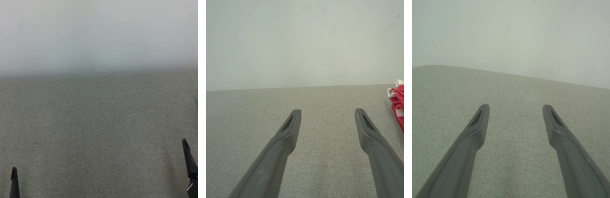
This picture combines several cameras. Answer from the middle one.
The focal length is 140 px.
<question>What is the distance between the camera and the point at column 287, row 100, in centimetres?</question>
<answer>39.4</answer>
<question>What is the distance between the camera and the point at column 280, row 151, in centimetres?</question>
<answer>7.4</answer>
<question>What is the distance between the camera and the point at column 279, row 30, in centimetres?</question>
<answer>58.9</answer>
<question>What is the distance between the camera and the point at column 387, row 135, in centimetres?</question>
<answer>21.7</answer>
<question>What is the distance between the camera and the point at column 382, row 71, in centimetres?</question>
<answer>55.1</answer>
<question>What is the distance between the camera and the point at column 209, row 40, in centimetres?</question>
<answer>68.0</answer>
